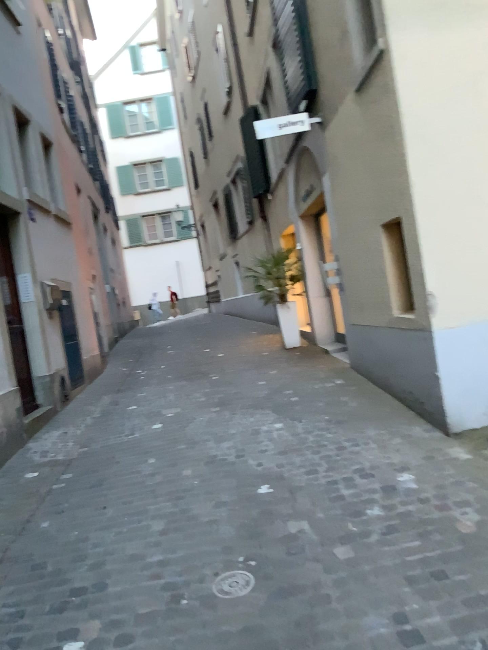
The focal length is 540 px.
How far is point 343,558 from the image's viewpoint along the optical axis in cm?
240

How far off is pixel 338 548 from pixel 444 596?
21.5 inches

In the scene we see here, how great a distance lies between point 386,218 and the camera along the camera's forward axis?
4043mm

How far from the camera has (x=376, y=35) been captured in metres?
3.80

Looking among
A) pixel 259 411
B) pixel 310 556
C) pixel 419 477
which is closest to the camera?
pixel 310 556

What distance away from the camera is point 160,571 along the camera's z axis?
2.52 metres

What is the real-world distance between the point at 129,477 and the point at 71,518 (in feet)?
1.94

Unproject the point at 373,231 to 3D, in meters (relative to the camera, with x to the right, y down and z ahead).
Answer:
(1.05, -0.70, 4.34)

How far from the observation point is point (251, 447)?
401cm

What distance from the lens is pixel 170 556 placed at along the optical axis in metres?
2.64

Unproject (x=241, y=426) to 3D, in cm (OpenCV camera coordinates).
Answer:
(-1, 92, 455)

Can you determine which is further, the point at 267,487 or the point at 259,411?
the point at 259,411

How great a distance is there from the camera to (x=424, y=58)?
3.63m

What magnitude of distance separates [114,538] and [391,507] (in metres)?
1.48

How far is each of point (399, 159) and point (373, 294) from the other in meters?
1.33

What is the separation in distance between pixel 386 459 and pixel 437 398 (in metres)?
0.60

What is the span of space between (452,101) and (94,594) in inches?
143

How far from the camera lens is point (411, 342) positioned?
3924 millimetres

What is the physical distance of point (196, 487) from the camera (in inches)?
135

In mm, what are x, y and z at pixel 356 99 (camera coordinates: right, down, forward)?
(898, -1741, 4277)

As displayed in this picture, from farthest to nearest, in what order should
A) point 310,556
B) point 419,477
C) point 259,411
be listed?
point 259,411 > point 419,477 > point 310,556

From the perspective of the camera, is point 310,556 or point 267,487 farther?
point 267,487

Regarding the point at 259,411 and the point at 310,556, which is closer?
the point at 310,556
